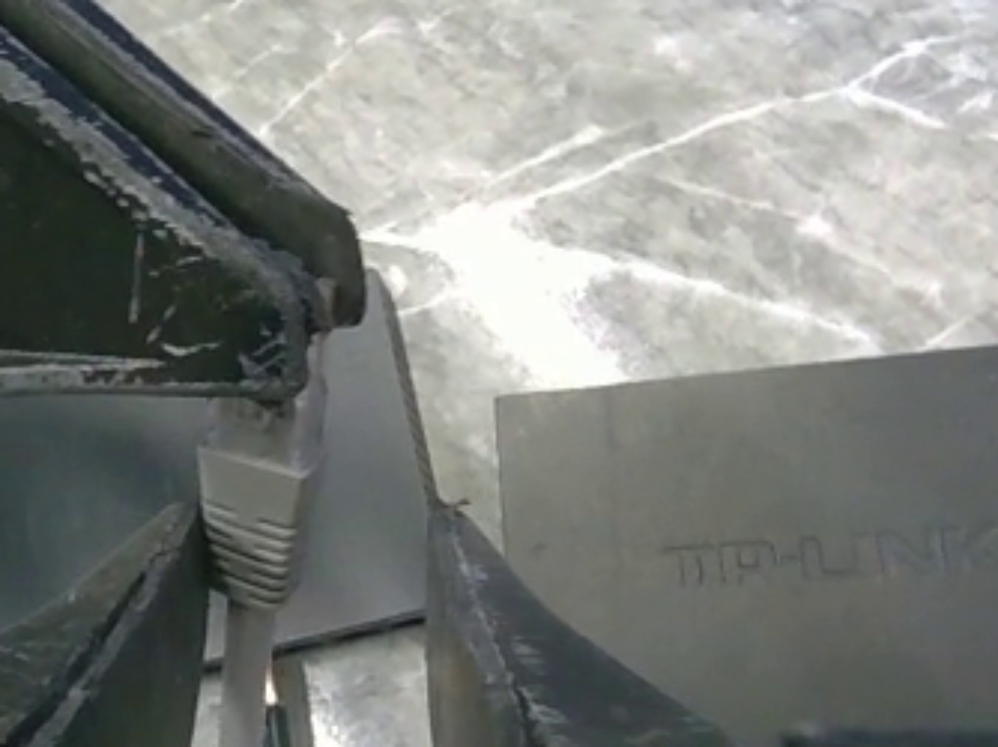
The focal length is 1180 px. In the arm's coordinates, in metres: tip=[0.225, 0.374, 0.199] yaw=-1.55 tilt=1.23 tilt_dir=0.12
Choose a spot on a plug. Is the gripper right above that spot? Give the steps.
Plug: pixel (264, 482)
Where the gripper would land: (312, 537)
Gap right in the picture ≈ 0.000 m
Gap up in the picture ≈ 0.002 m
Picture right, in the arm's axes = (cos(yaw), sin(yaw)) = (cos(-1.55), sin(-1.55)) = (0.021, -1.000)
Picture up, in the arm's axes = (-sin(yaw), cos(yaw)) = (1.000, 0.021)
Move = gap right * picture right + gap up * picture up = 0.000 * (0.021, -1.000) + 0.002 * (1.000, 0.021) = (0.002, 0.000) m
New position = tip + move = (0.225, 0.374) + (0.002, 0.000) = (0.227, 0.374) m
Distance to move = sqrt(0.002^2 + 0.000^2) = 0.002 m
Lined up (within 0.02 m)? 0.002 < 0.02, so yes
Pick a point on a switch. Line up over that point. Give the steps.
Switch: pixel (841, 548)
Where the gripper would land: (312, 537)
Gap right in the picture ≈ 0.083 m
Gap up in the picture ≈ 0.027 m
Picture right, in the arm's axes = (cos(yaw), sin(yaw)) = (cos(-1.55), sin(-1.55)) = (0.021, -1.000)
Picture up, in the arm's axes = (-sin(yaw), cos(yaw)) = (1.000, 0.021)
Move = gap right * picture right + gap up * picture up = 0.083 * (0.021, -1.000) + 0.027 * (1.000, 0.021) = (0.029, -0.082) m
New position = tip + move = (0.225, 0.374) + (0.029, -0.082) = (0.254, 0.292) m
Distance to move = sqrt(0.029^2 + (-0.082)^2) = 0.087 m
Lined up to begin with (within 0.02 m)? 0.087 >= 0.02, so no
